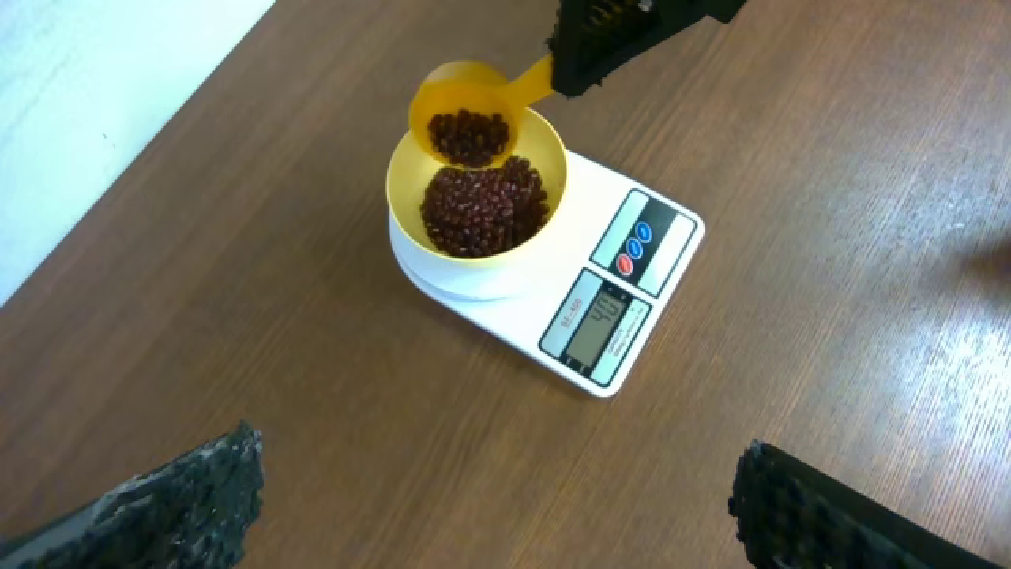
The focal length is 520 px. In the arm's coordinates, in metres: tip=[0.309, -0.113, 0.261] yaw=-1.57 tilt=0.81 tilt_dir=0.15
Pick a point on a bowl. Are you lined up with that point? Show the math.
Bowl: pixel (413, 168)
Where the gripper would land if it went straight down: (565, 469)
Offset right in the picture ≈ -0.096 m
Offset up in the picture ≈ 0.196 m
Picture right, in the arm's axes = (cos(yaw), sin(yaw)) = (cos(-1.57), sin(-1.57)) = (0.001, -1.000)
Picture up, in the arm's axes = (-sin(yaw), cos(yaw)) = (1.000, 0.001)
Move = offset right · picture right + offset up · picture up = -0.096 · (0.001, -1.000) + 0.196 · (1.000, 0.001) = (0.196, 0.096) m
Target = tip + move = (0.309, -0.113) + (0.196, 0.096) = (0.505, -0.017) m
Length of the move = √(0.196² + 0.096²) = 0.218 m
Lined up (within 0.02 m)? 0.218 ≥ 0.02, so no
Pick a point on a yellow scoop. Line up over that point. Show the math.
Yellow scoop: pixel (468, 86)
Where the gripper would land if it went straight down: (565, 469)
Offset right in the picture ≈ -0.040 m
Offset up in the picture ≈ 0.196 m
Picture right, in the arm's axes = (cos(yaw), sin(yaw)) = (cos(-1.57), sin(-1.57)) = (0.001, -1.000)
Picture up, in the arm's axes = (-sin(yaw), cos(yaw)) = (1.000, 0.001)
Move = offset right · picture right + offset up · picture up = -0.040 · (0.001, -1.000) + 0.196 · (1.000, 0.001) = (0.196, 0.040) m
Target = tip + move = (0.309, -0.113) + (0.196, 0.040) = (0.505, -0.073) m
Length of the move = √(0.196² + 0.040²) = 0.200 m
Lined up before the move (within 0.02 m)? 0.200 ≥ 0.02, so no
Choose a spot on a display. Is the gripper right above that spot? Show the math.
Display: pixel (585, 348)
Where the gripper would land if it went straight down: (565, 469)
Offset right in the picture ≈ 0.017 m
Offset up in the picture ≈ 0.078 m
Picture right, in the arm's axes = (cos(yaw), sin(yaw)) = (cos(-1.57), sin(-1.57)) = (0.001, -1.000)
Picture up, in the arm's axes = (-sin(yaw), cos(yaw)) = (1.000, 0.001)
Move = offset right · picture right + offset up · picture up = 0.017 · (0.001, -1.000) + 0.078 · (1.000, 0.001) = (0.078, -0.017) m
Target = tip + move = (0.309, -0.113) + (0.078, -0.017) = (0.387, -0.130) m
Length of the move = √(0.078² + (-0.017)²) = 0.080 m
Lined up (within 0.02 m)? 0.080 ≥ 0.02, so no
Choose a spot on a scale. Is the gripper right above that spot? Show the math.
Scale: pixel (571, 307)
Where the gripper would land if it went straight down: (565, 469)
Offset right in the picture ≈ 0.008 m
Offset up in the picture ≈ 0.107 m
Picture right, in the arm's axes = (cos(yaw), sin(yaw)) = (cos(-1.57), sin(-1.57)) = (0.001, -1.000)
Picture up, in the arm's axes = (-sin(yaw), cos(yaw)) = (1.000, 0.001)
Move = offset right · picture right + offset up · picture up = 0.008 · (0.001, -1.000) + 0.107 · (1.000, 0.001) = (0.107, -0.008) m
Target = tip + move = (0.309, -0.113) + (0.107, -0.008) = (0.416, -0.121) m
Length of the move = √(0.107² + (-0.008)²) = 0.107 m
Lined up (within 0.02 m)? 0.107 ≥ 0.02, so no
